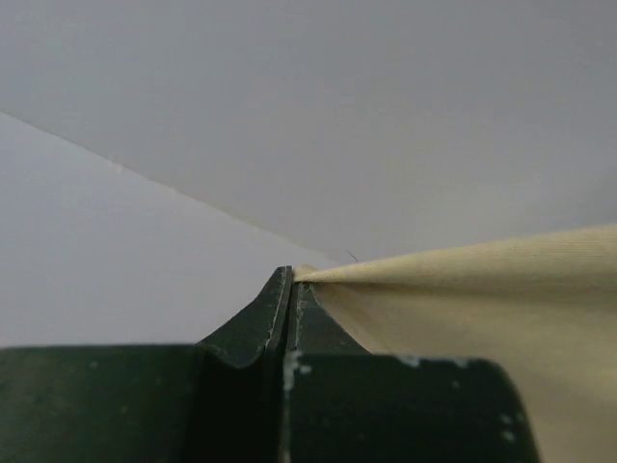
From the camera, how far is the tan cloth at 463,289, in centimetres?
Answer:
12.2 cm
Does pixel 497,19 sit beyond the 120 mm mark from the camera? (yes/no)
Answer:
Yes
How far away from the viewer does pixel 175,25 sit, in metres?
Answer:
0.277 m
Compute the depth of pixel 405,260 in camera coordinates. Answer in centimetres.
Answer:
11.6 cm
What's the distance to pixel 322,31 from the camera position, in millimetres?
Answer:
272 mm
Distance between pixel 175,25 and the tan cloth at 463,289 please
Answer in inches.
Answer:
10.8 in
